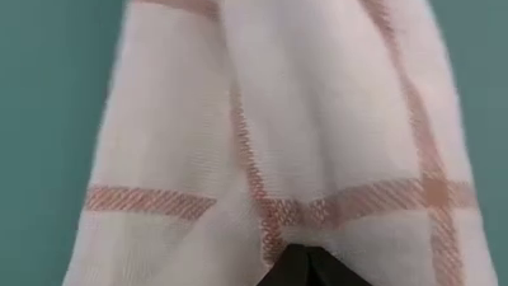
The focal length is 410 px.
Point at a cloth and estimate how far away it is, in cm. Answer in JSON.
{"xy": [282, 141], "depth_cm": 10.3}
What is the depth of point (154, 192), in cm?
10.5
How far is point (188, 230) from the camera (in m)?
0.107
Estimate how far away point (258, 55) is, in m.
0.107
